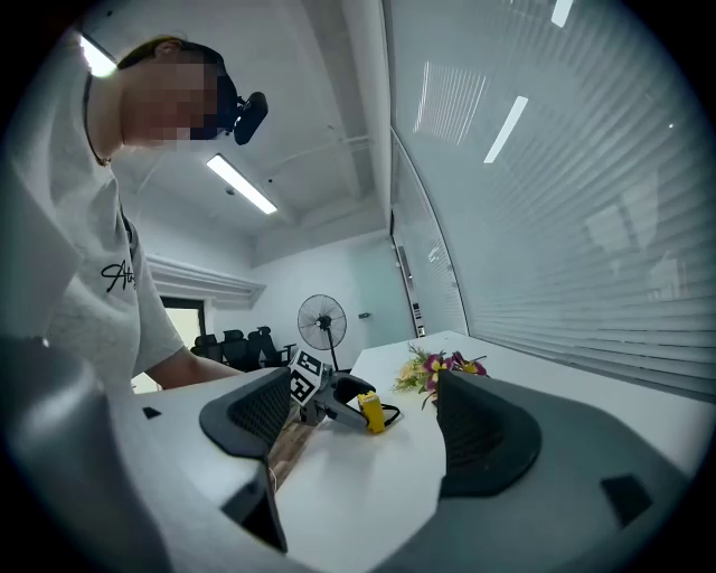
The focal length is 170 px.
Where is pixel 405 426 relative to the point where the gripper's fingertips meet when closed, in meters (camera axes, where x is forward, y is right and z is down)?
(0.174, 0.099, 0.226)

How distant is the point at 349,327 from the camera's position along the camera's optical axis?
2.89m

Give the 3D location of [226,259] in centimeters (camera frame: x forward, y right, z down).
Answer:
(276.2, -258.7, -57.8)

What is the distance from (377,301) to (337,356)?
1206 mm

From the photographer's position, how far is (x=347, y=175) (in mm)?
2567

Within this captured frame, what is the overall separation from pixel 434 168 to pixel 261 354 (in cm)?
332.5

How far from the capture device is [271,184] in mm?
2411

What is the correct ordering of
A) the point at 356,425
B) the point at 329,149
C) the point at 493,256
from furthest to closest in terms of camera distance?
the point at 329,149
the point at 493,256
the point at 356,425

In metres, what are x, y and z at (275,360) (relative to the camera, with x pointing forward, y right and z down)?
(2.622, -1.456, 1.244)

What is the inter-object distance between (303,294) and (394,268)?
174.5 centimetres

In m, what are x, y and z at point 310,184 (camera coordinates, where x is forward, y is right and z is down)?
(2.693, -0.891, -1.881)

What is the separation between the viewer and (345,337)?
288.5 cm

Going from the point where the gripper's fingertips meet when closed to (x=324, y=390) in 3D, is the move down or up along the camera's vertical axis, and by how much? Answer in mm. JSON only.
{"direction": "down", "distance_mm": 150}

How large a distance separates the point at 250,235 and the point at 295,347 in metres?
2.75

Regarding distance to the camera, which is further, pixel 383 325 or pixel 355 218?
pixel 355 218

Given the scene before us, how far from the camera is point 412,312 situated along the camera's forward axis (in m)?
2.76

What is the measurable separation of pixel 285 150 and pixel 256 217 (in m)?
1.59

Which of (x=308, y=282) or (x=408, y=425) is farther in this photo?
(x=308, y=282)

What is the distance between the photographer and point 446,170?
0.62 meters

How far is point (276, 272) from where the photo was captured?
329.8 centimetres

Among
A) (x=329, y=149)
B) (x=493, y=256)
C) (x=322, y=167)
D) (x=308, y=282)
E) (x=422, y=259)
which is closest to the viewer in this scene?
(x=493, y=256)

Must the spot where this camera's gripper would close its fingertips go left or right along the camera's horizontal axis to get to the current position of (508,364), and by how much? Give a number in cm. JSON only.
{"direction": "right", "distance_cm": 43.0}

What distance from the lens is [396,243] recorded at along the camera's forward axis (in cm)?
295.4

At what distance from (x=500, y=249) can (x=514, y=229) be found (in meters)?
0.09

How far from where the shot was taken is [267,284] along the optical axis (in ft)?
10.82

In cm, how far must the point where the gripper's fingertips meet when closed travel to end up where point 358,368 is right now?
71.0

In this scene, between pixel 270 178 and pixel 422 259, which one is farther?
pixel 270 178
